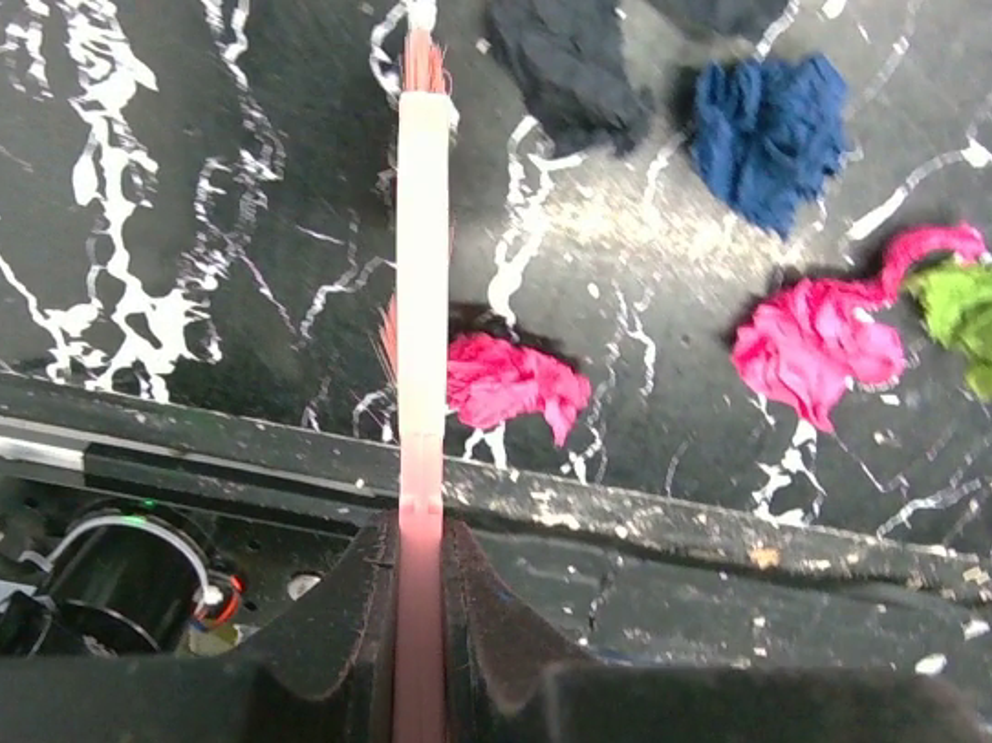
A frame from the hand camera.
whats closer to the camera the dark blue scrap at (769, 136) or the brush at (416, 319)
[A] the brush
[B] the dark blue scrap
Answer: A
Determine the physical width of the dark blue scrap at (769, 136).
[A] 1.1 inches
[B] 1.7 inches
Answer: B
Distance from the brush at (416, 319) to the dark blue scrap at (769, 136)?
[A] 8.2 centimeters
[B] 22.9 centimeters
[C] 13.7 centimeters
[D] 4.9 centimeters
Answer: C
